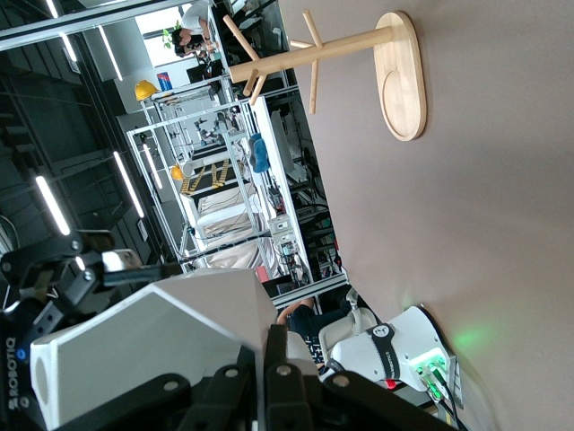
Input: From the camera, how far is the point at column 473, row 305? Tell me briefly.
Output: I'd estimate 24.3 in.
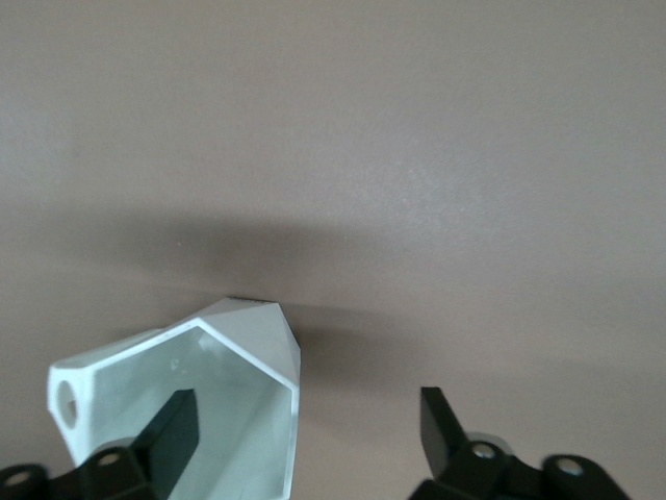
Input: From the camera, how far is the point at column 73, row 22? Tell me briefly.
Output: I'd estimate 8.5 in.
